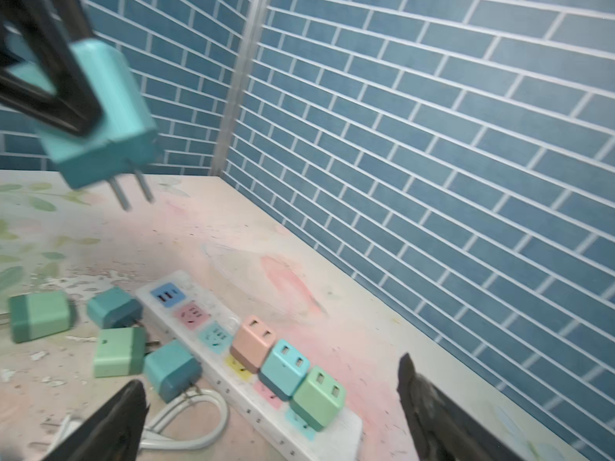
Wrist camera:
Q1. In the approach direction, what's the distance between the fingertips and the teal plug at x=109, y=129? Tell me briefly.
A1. 52mm in the pointing direction.

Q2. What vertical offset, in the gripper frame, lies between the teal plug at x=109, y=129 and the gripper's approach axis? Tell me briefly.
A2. Roughly 77mm up.

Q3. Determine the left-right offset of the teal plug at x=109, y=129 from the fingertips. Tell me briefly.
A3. 64mm to the left, approximately.

